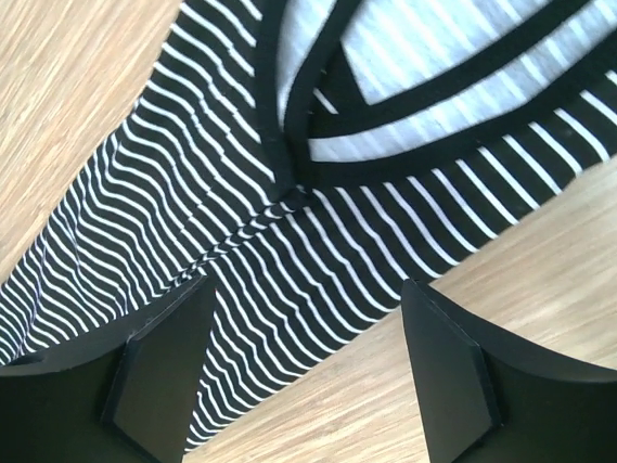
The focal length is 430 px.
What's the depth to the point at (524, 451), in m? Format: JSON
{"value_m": 0.064}
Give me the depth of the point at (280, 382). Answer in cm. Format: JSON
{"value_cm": 22.8}
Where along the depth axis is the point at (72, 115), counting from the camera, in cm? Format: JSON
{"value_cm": 26.4}
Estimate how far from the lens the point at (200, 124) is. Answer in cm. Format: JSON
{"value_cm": 21.1}
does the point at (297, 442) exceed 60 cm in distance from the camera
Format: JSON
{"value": false}
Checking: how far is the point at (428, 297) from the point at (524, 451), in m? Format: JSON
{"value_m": 0.060}
